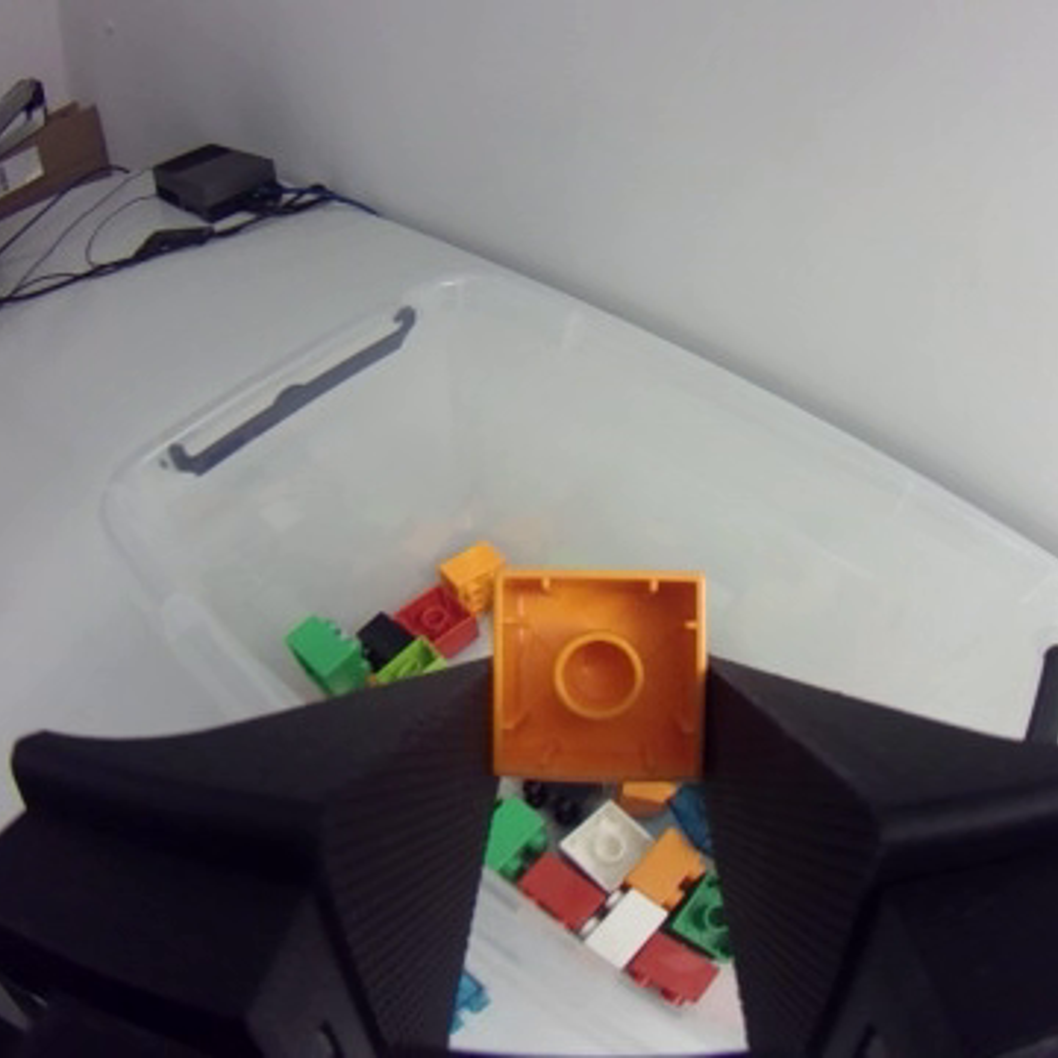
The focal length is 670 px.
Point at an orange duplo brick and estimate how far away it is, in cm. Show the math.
Position in the image: (598, 671)
Edges: (599, 571), (599, 780)
Size in the image = 780 - 571 = 209 px
Physical size ~ 3.1 cm
Depth = focal length * physical size / size in the image = 670 * 3.1 / 209 = 9.9 cm
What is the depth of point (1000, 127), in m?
0.317
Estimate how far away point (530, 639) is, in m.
0.095
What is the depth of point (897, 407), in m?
0.486
